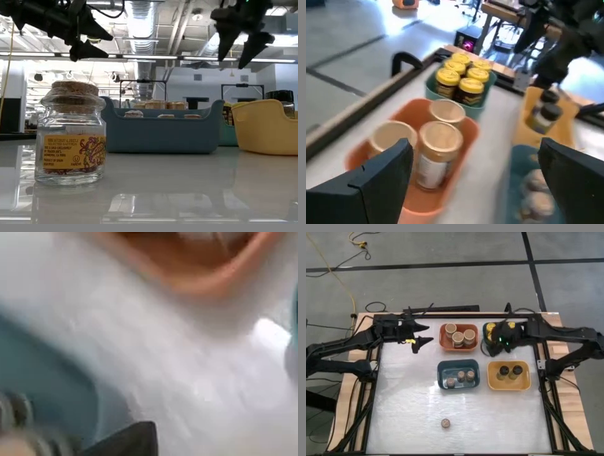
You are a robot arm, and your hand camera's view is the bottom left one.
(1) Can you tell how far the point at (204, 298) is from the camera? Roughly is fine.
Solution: 32 centimetres
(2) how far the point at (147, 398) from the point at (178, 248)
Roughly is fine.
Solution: 11 centimetres
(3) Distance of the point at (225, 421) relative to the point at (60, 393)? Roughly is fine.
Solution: 12 centimetres
